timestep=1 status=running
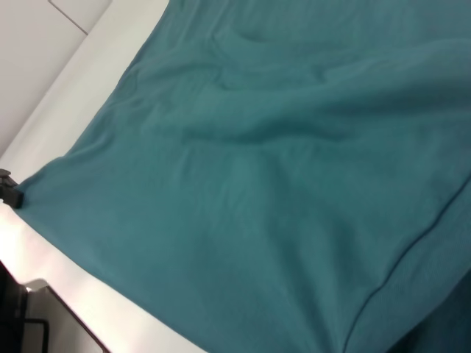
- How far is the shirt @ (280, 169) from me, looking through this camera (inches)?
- 12.8 in
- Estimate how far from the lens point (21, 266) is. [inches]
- 20.9 in
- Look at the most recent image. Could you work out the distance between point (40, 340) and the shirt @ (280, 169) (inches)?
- 24.9 in
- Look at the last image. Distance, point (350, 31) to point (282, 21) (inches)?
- 3.7 in
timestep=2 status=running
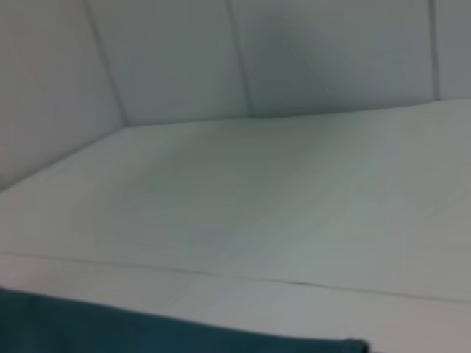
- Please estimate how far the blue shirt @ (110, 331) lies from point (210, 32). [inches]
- 30.3 in
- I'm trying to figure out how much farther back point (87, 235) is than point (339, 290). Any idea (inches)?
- 9.4 in
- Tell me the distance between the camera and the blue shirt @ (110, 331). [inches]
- 16.3 in
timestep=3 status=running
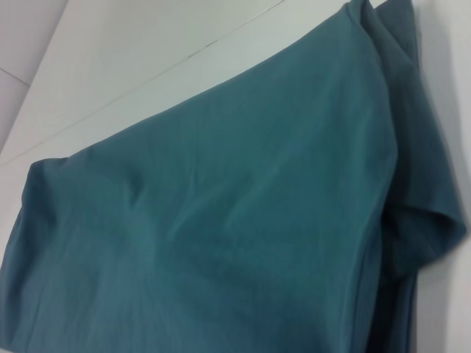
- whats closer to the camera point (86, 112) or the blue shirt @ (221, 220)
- the blue shirt @ (221, 220)
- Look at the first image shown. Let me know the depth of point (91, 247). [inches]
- 17.1 in
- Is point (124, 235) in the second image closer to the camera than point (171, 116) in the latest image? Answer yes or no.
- no
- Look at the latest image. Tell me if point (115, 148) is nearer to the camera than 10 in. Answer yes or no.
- no
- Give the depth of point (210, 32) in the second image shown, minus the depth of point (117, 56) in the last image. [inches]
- 14.8 in
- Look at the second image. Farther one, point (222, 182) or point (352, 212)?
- point (222, 182)
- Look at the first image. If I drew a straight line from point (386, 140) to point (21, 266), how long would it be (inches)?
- 17.6 in
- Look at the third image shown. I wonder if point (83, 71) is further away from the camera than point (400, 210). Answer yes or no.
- yes
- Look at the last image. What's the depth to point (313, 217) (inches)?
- 9.9 in
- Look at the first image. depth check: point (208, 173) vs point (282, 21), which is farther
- point (282, 21)
